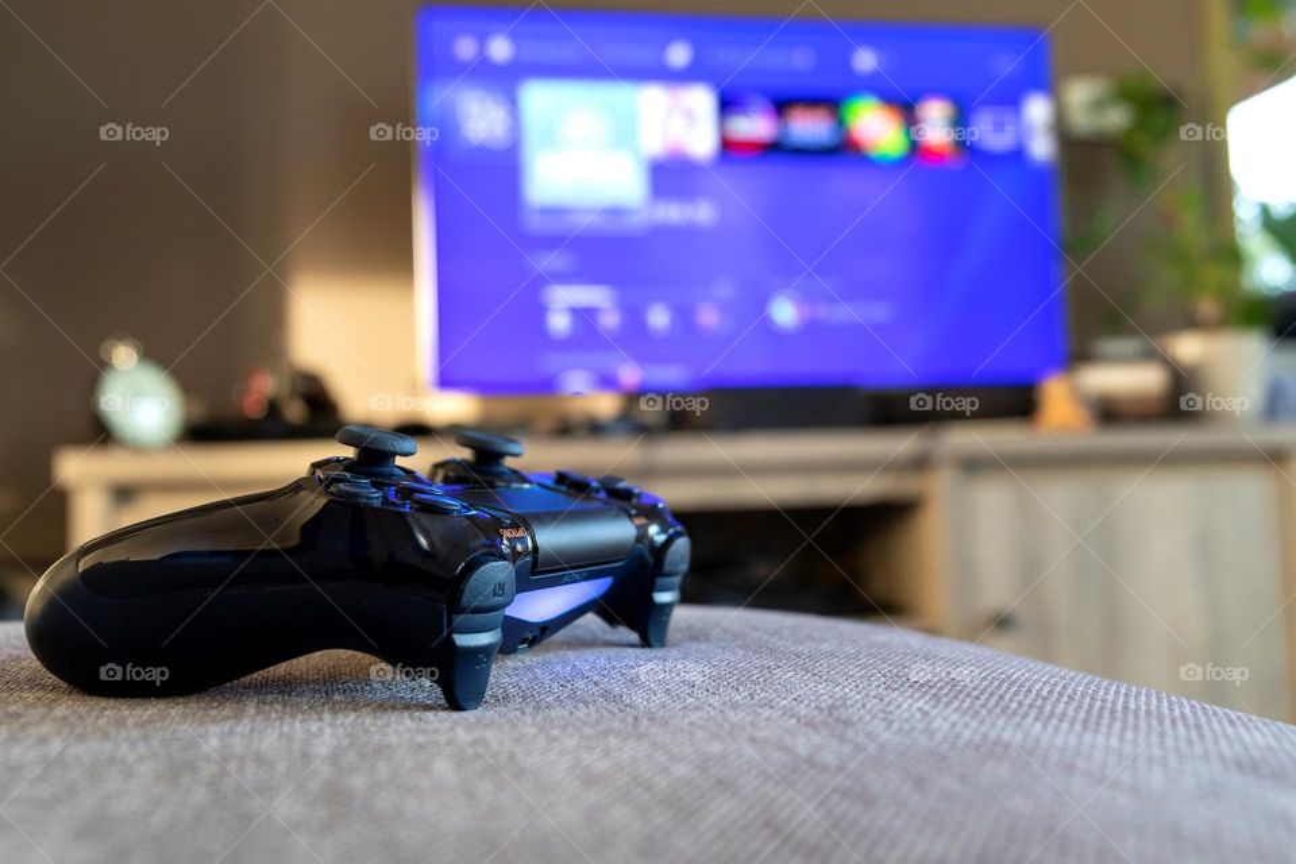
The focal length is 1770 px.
the black game controller at 361,573 z distance from camera	39.0 cm
distance between the light bar on controller at 556,600 and the point at 196,691	8.8 cm
Euclidean distance the controller touchpad at 564,525 to the black game controller at 361,573	5.8 cm
the light bar on controller at 556,600 z distance from camera	43.3 cm
dist the point at 478,650 to the point at 374,478	4.8 cm
the controller touchpad at 564,525 z-depth	42.8 cm
